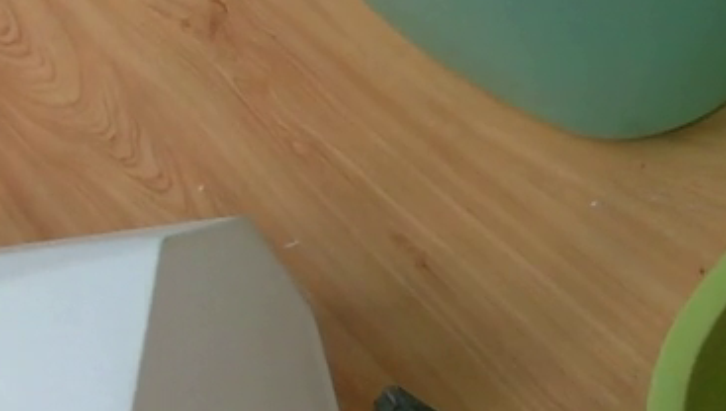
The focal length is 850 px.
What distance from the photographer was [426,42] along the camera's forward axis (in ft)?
1.13

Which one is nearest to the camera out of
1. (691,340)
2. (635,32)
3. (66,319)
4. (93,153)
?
(66,319)

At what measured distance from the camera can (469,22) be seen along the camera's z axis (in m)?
0.29

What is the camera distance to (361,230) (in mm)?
372

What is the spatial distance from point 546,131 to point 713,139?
0.06 meters

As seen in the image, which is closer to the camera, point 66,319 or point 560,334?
point 66,319

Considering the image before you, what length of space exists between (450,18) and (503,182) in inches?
3.27

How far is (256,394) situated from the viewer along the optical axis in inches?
9.50

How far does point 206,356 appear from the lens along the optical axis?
0.729 feet

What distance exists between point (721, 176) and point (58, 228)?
0.32m

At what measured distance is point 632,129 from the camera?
0.33 m

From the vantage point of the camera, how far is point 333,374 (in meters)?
0.35

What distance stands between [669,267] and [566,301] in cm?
3.5

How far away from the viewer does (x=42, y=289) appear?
8.49 inches

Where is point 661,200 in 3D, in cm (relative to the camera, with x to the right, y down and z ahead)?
(10.2, 0.0, 32.7)

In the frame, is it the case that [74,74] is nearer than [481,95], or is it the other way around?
[481,95]

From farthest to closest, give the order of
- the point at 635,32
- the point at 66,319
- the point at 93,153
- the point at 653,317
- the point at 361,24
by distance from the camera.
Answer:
the point at 93,153
the point at 361,24
the point at 653,317
the point at 635,32
the point at 66,319

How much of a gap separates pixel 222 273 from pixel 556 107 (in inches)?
5.72

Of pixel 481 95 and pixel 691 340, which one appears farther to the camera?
pixel 481 95

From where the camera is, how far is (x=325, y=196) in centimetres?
38.7

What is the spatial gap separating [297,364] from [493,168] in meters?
0.13

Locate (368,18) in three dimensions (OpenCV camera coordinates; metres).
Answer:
(0.000, -0.086, 0.414)

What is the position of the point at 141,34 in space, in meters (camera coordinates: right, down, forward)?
(-0.126, -0.097, 0.478)
